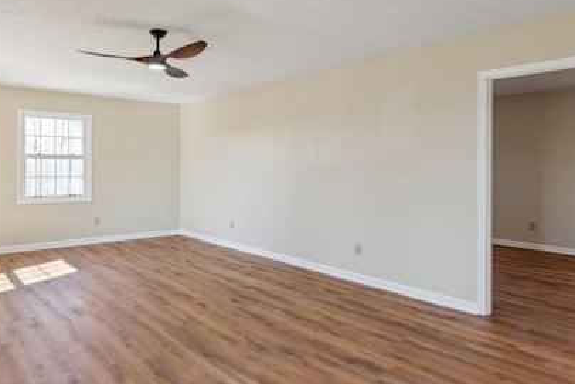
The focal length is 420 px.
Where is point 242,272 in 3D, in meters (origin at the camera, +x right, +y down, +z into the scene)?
(-0.55, 0.95, 5.11)

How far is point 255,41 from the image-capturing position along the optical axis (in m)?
3.84

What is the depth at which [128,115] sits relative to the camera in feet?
22.9

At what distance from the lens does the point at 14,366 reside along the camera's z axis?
2.63 metres

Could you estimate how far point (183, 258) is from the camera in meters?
5.76

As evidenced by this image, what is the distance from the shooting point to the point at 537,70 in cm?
349

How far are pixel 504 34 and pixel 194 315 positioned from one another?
138 inches

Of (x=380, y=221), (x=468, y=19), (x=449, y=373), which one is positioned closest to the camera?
(x=449, y=373)

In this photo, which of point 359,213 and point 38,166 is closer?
point 359,213

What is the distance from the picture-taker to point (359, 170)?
4.76m

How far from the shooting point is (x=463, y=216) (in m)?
3.95

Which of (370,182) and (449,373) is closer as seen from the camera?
(449,373)

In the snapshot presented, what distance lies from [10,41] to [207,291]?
3.04 meters

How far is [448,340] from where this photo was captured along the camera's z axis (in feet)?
10.8

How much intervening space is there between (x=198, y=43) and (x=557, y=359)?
11.0 feet

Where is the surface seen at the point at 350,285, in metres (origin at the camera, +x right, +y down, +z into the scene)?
(0.65, 0.99, 4.70)

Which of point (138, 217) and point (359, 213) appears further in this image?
point (138, 217)

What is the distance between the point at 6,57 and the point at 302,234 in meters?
3.91

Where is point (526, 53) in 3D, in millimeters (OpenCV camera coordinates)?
(1897, -1122, 3531)

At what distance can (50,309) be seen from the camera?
3.65 meters

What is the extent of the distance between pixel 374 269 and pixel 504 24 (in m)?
2.59

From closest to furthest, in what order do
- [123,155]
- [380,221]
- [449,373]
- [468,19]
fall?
[449,373]
[468,19]
[380,221]
[123,155]

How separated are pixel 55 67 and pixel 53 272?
2408mm
